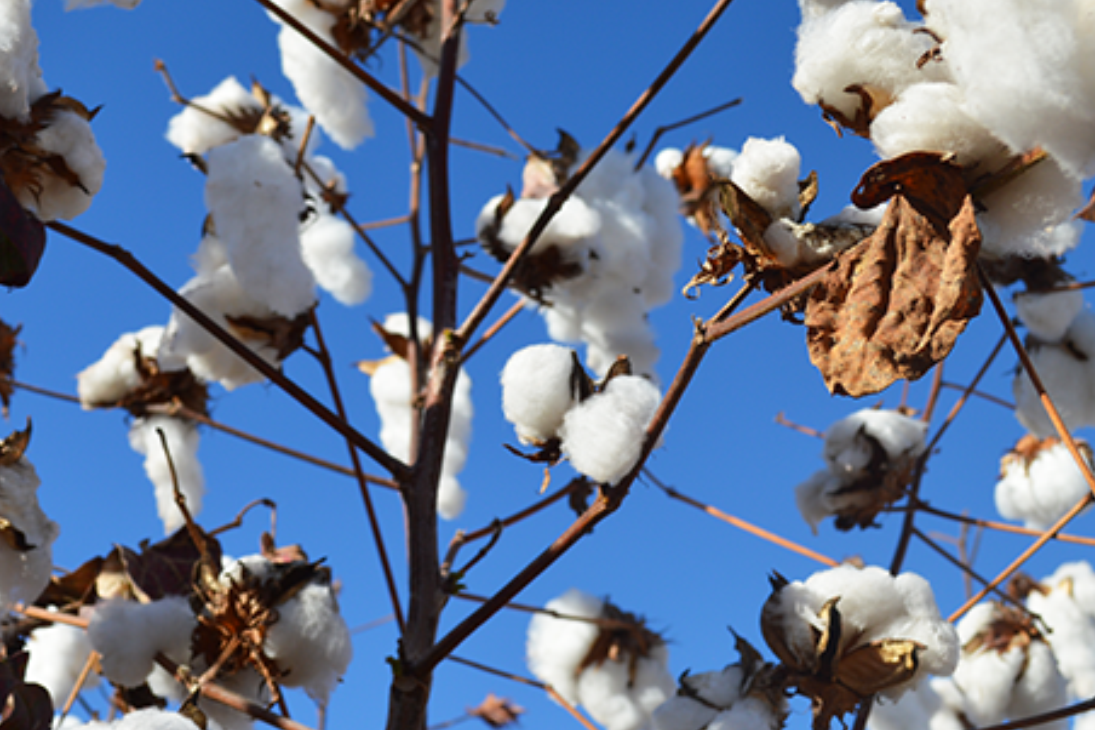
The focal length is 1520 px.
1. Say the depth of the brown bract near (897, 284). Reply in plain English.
I'd estimate 41cm.
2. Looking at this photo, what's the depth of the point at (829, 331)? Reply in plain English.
43cm from the camera.
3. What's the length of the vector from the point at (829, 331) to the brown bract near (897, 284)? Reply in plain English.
I'd say 2cm.
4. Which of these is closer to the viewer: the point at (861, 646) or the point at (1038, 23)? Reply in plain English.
It's the point at (1038, 23).
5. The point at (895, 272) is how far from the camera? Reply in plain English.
Somewhere near 41cm.
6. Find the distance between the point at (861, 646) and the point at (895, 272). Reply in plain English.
21cm or so.
